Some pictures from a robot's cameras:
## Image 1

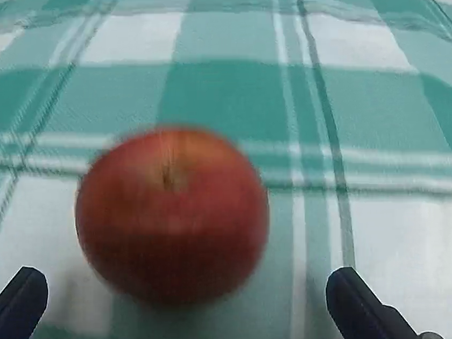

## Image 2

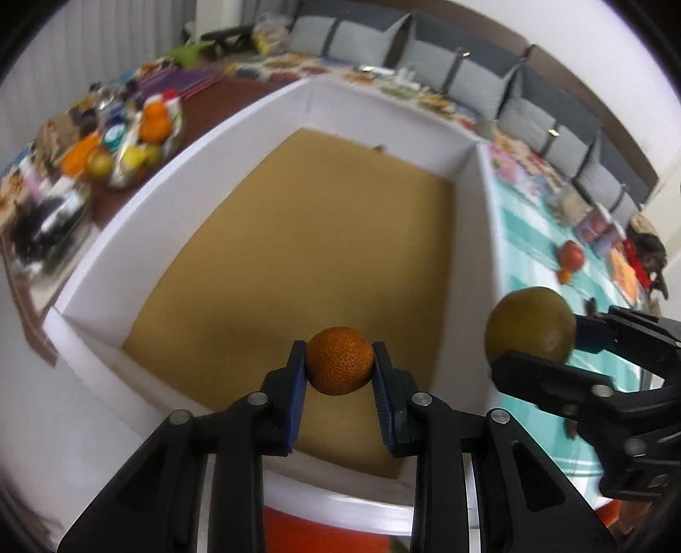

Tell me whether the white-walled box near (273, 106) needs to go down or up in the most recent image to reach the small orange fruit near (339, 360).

down

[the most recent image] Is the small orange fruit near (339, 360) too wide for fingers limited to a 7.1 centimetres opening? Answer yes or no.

no

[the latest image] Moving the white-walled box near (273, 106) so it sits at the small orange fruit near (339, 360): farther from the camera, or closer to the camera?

closer

